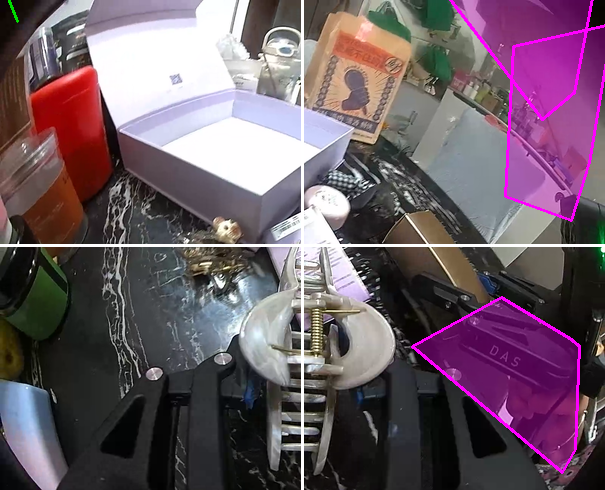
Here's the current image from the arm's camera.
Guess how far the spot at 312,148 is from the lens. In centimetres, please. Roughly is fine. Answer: The spot at 312,148 sits about 33 cm away.
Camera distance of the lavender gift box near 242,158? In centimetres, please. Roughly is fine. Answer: Its depth is about 27 cm.
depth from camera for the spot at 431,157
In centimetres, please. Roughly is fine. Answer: It's about 147 cm away.
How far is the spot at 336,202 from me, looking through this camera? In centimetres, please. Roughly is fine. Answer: Around 23 cm.
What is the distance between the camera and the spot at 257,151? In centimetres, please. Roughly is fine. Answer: Roughly 29 cm from the viewpoint.
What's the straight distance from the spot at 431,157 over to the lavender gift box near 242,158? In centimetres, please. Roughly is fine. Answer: About 173 cm.
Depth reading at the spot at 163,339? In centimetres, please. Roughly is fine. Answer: The depth is 13 cm.
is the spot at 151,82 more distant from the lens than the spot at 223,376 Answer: Yes
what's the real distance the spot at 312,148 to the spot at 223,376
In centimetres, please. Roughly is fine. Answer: Somewhere around 33 cm.
